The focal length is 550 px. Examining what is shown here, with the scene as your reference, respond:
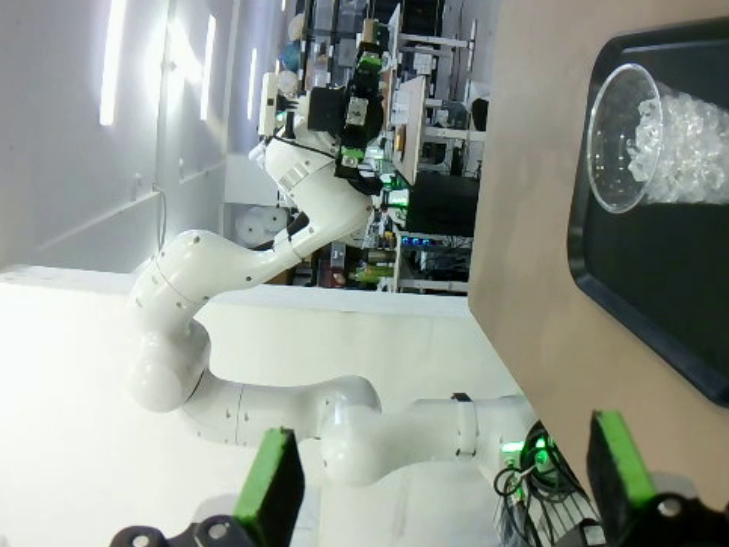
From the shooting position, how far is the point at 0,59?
77.48 inches

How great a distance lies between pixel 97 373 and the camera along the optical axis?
6.413 ft

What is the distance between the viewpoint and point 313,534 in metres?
2.167

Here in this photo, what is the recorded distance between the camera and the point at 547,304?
0.644 meters

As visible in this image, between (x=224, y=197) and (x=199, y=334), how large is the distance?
15.639 ft

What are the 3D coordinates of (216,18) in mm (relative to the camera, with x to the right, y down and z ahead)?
(-1441, -2405, 4628)

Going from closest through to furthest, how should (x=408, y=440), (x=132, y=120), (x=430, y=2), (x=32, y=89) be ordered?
(x=408, y=440) → (x=32, y=89) → (x=132, y=120) → (x=430, y=2)

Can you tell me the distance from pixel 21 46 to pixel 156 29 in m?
1.602

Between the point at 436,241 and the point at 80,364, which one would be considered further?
the point at 436,241

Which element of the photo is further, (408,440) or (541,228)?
(408,440)

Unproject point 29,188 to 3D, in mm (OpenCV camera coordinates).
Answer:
(-1707, -421, 2356)

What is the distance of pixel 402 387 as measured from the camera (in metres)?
1.998

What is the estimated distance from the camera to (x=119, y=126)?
127.89 inches

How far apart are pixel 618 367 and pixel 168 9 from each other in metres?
4.213

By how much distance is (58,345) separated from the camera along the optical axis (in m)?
1.923

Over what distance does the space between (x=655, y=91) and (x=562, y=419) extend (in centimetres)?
42.4

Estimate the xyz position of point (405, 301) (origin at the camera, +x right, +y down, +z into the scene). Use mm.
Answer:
(159, 110, 2105)

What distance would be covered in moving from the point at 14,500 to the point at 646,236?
9.064 feet

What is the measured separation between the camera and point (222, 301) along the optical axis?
6.274 feet

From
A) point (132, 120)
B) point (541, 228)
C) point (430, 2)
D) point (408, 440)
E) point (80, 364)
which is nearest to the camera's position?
point (541, 228)

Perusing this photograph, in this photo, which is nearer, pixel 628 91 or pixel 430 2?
pixel 628 91

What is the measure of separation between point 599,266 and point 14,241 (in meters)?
2.629

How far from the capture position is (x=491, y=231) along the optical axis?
2.913ft
